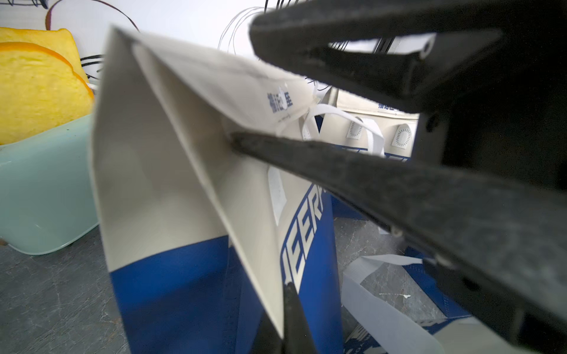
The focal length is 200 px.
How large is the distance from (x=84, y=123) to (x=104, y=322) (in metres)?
0.258

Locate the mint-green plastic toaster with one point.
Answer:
[40, 190]

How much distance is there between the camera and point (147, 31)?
0.350m

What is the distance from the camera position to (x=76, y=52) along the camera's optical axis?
294mm

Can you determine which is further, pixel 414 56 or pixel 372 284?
pixel 372 284

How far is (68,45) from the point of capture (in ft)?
0.931

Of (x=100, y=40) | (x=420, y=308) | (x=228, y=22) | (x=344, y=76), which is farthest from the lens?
(x=228, y=22)

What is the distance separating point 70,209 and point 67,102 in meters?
0.140

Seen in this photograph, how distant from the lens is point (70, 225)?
0.964 feet

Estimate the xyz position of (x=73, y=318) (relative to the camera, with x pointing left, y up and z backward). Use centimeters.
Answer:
(28.6, -17.9, -27.0)

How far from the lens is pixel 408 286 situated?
1.303ft

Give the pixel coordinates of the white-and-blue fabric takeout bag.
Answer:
(159,183)

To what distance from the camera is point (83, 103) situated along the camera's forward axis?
272 millimetres

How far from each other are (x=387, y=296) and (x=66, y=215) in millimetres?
546

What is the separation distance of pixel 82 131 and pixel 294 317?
34.9cm

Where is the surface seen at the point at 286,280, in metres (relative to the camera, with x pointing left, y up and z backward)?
(-0.002, -0.043, -0.090)

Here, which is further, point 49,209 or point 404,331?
point 49,209

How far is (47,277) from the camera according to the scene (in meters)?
0.290

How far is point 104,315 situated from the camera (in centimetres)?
27.8
